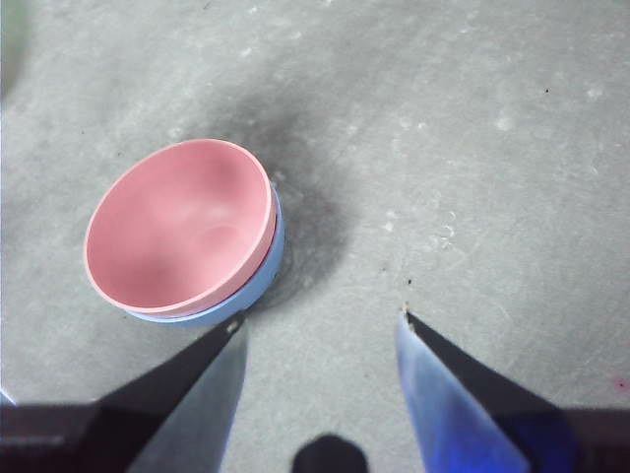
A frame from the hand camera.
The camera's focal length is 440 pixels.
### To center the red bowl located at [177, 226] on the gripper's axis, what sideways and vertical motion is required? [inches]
Shift 5.3 inches to the left and 2.7 inches down.

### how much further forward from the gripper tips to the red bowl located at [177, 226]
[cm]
Looks like 27.9 centimetres.

